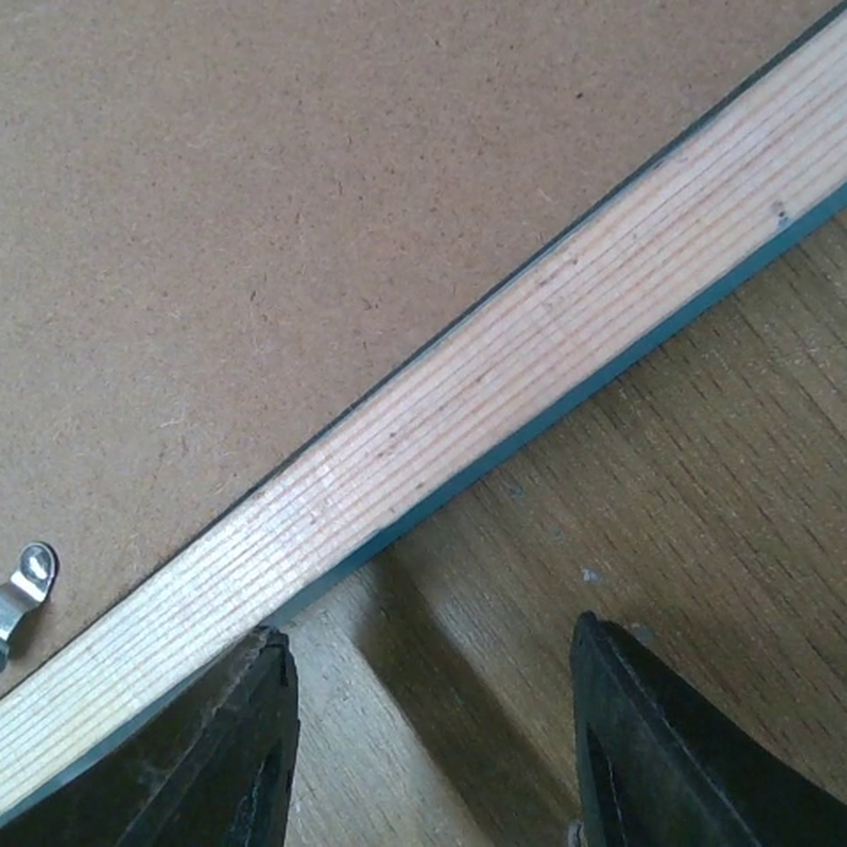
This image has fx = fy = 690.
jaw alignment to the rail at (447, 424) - 0 inches right and 1 inch up
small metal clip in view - Yes
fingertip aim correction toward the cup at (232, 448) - Not in the image
